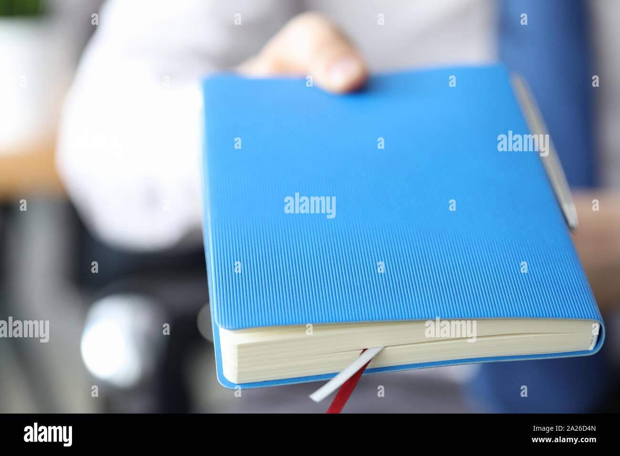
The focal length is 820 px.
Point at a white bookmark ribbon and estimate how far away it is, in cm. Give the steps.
Position in the image: (345, 375)
Edges: (313, 400), (382, 347)
Size in pixels = sqrt((382 - 313)**2 + (400 - 347)**2) = 87 px
Actual size ~ 3.3 cm
Distance = focal length * actual size / size in pixels = 820 * 3.3 / 87 = 31.1 cm
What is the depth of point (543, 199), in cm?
34.1
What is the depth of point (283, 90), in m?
0.379
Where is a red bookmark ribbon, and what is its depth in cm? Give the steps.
Position in the image: (346, 390)
Edges: (331, 412), (365, 348)
Size in pixels = sqrt((365 - 331)**2 + (412 - 348)**2) = 72 px
Actual size ~ 2.7 cm
Distance = focal length * actual size / size in pixels = 820 * 2.7 / 72 = 30.8 cm
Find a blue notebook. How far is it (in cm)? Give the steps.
Position in the image: (382, 230)
Edges: (205, 202), (577, 258)
Size in pixels = sqrt((577 - 205)**2 + (258 - 202)**2) = 376 px
Actual size ~ 14.6 cm
Distance = focal length * actual size / size in pixels = 820 * 14.6 / 376 = 31.8 cm
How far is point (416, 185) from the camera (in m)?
0.338
